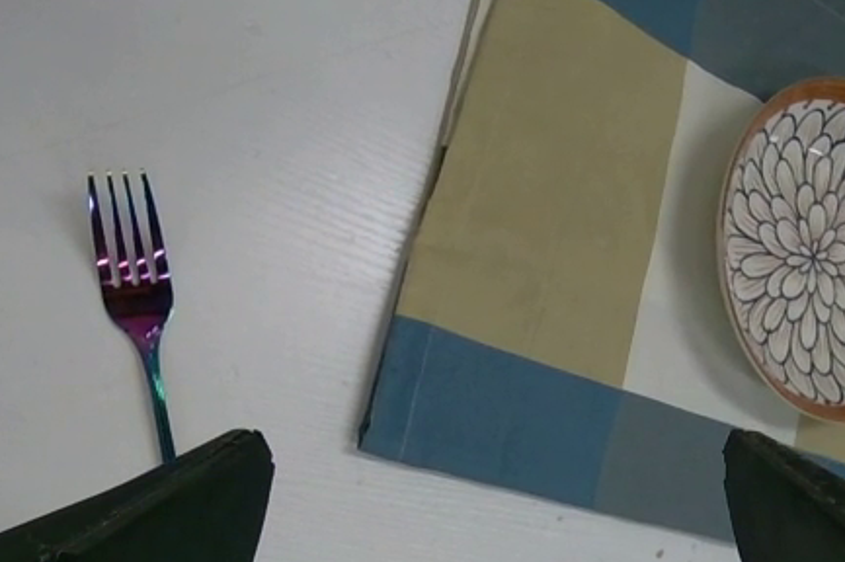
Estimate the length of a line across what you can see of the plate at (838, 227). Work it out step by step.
Physical span ≈ 20.5 cm
Edge pixels: (837, 79), (837, 420)
Apparent span = 420 − 79 = 341 px
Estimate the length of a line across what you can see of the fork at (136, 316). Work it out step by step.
Physical span ≈ 2.1 cm
Edge pixels: (114, 321), (169, 311)
Apparent span = √((169 − 114)² + (321 − 311)²) = 56 px
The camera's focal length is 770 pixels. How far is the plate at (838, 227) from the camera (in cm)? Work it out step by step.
Distance from the camera = focal length × physical span / apparent span = 770 × 20.5 / 341 = 46.3 cm
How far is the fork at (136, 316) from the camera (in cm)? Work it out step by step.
Distance from the camera = focal length × physical span / apparent span = 770 × 2.1 / 56 = 28.9 cm
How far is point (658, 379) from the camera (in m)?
0.42
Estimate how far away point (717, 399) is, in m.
0.44
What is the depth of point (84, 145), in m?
0.30
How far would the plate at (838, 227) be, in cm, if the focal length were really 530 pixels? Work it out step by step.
Distance from the camera = focal length × physical span / apparent span = 530 × 20.5 / 341 = 31.9 cm
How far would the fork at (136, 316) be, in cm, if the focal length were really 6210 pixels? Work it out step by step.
Distance from the camera = focal length × physical span / apparent span = 6210 × 2.1 / 56 = 232.9 cm
